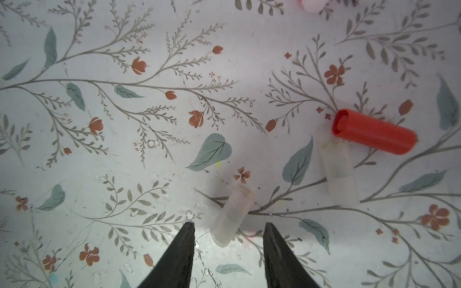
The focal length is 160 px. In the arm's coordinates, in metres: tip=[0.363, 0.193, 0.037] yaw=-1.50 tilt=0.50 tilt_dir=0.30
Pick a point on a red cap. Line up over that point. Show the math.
Red cap: at (356, 127)
Going straight down, the gripper lands at: (230, 216)
Gap right in the picture ≈ 0.074 m
Gap up in the picture ≈ 0.057 m
Picture right, in the arm's axes = (cos(yaw), sin(yaw)) = (cos(-1.50), sin(-1.50)) = (0.071, -0.997)
Picture up, in the arm's axes = (-sin(yaw), cos(yaw)) = (0.997, 0.071)
Move = gap right × picture right + gap up × picture up = 0.074 × (0.071, -0.997) + 0.057 × (0.997, 0.071) = (0.062, -0.070) m
Goal = tip + move = (0.363, 0.193) + (0.062, -0.070) = (0.425, 0.123) m
Length of the move = √(0.062² + (-0.070)²) = 0.094 m
Lined up before moving (within 0.02 m)? 0.094 ≥ 0.02, so no
